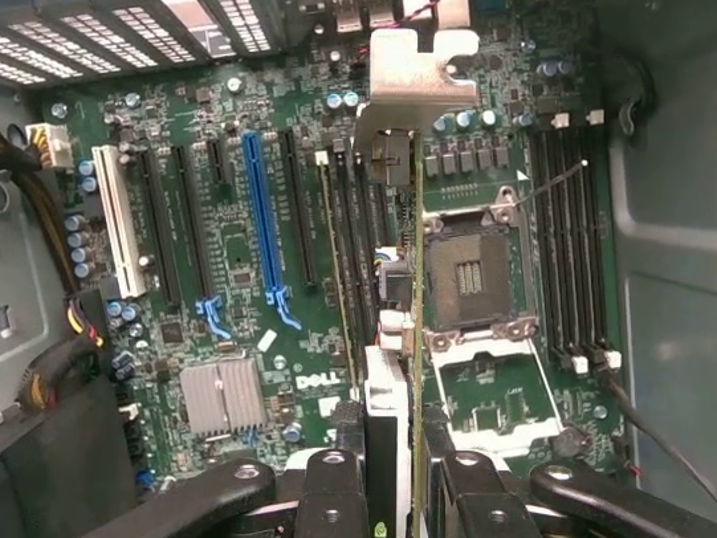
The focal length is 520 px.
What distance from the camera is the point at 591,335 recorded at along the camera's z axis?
321 mm

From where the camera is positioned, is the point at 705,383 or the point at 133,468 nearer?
the point at 705,383

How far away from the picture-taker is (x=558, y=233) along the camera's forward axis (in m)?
0.31

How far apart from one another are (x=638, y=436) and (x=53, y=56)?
0.39 meters

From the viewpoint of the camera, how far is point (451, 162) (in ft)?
0.99

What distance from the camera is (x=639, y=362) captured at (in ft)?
1.02

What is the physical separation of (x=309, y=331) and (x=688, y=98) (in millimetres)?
232

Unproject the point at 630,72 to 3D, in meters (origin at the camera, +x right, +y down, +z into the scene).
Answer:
(0.147, -0.106, 0.277)

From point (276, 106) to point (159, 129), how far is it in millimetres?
68

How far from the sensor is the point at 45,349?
27.9 cm

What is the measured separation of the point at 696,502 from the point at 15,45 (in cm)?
39.3

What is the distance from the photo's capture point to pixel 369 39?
0.29 metres

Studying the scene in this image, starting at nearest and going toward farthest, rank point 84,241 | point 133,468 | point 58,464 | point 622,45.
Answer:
point 58,464 → point 622,45 → point 84,241 → point 133,468

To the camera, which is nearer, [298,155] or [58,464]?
[58,464]

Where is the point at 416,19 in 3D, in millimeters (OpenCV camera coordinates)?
(30, -131, 270)

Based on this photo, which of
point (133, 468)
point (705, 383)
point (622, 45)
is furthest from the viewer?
point (133, 468)

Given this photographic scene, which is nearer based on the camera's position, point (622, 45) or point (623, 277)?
point (622, 45)

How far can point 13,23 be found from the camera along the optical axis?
19.7cm

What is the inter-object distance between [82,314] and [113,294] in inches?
1.15

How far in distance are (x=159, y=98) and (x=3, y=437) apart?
188 mm

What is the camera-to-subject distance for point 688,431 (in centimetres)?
27.4

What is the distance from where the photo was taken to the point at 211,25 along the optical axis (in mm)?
235

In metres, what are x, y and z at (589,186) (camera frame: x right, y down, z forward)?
(0.138, -0.050, 0.310)
